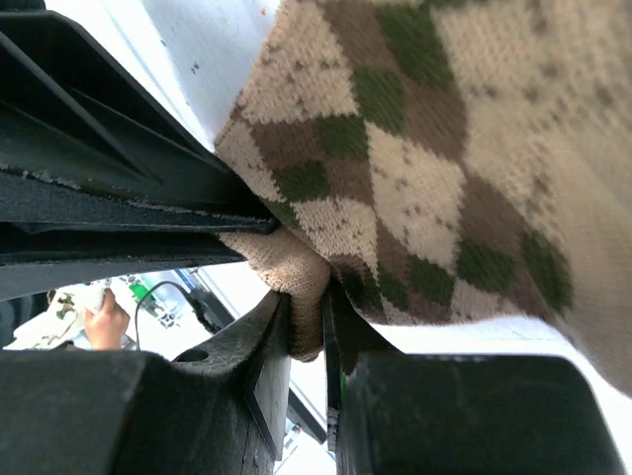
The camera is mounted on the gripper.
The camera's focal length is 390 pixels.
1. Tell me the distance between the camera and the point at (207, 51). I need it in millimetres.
116 mm.
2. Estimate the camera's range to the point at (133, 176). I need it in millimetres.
94 mm.
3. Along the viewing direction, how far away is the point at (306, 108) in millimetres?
76 mm.
